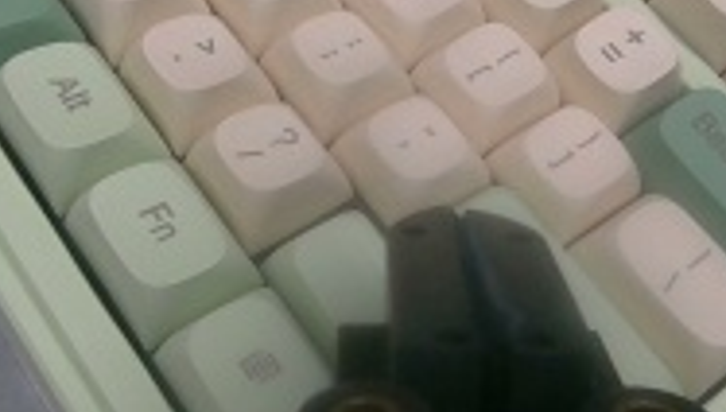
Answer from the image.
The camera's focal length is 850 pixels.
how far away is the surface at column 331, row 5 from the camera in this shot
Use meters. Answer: 0.134 m
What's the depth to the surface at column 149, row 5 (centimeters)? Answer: 12.7 cm
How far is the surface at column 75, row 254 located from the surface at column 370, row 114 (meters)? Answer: 0.046 m
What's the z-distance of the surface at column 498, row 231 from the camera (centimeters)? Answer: 9.4 cm
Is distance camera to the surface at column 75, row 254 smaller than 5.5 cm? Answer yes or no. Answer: no
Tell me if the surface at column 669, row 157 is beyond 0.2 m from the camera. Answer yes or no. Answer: no
